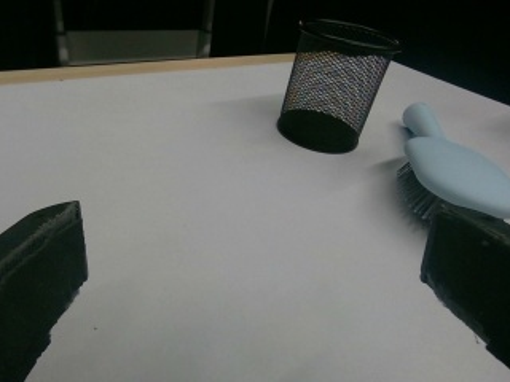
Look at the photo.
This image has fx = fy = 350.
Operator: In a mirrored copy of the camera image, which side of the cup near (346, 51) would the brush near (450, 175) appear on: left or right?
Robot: Left.
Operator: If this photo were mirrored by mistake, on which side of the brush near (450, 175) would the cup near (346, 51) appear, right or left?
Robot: Right.
